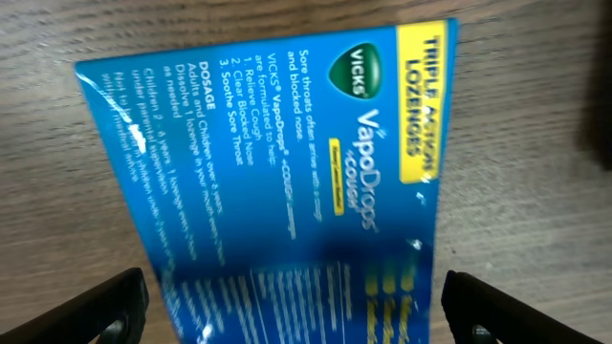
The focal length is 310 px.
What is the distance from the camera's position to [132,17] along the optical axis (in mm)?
86

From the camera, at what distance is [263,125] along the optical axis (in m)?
0.068

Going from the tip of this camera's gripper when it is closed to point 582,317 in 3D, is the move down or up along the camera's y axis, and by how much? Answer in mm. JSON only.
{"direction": "down", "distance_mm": 32}

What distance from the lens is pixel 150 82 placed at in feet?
0.212

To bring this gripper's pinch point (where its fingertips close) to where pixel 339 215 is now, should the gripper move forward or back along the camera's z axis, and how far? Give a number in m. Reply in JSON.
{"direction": "back", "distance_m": 0.018}

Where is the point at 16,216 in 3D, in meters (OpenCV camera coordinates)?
(-0.099, 0.016, 0.107)

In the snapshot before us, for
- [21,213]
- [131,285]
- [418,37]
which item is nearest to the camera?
[418,37]

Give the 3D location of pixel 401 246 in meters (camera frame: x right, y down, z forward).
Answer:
(0.025, 0.020, 0.081)

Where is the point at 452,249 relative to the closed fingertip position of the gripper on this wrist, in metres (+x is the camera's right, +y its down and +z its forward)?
(0.059, -0.004, 0.027)

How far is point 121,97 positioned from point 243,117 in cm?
2.6

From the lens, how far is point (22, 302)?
0.396ft

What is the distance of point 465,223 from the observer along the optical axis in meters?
0.117

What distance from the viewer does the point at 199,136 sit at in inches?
2.69

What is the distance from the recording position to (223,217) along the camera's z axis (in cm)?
7.5

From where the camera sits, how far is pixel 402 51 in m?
0.065

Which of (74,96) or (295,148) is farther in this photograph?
(74,96)

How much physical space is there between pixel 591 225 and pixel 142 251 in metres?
0.174

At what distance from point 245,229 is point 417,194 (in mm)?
43

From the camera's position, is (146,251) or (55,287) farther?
(55,287)

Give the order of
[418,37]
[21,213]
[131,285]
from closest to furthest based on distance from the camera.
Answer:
[418,37], [131,285], [21,213]

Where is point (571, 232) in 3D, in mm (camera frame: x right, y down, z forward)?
(106, 25, 122)

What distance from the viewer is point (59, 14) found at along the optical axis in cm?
8.4

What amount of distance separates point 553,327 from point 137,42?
0.121 metres

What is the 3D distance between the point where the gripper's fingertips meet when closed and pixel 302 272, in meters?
0.015

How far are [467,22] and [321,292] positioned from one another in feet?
0.291

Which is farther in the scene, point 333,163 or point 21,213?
point 21,213

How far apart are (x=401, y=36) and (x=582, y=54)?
0.074m
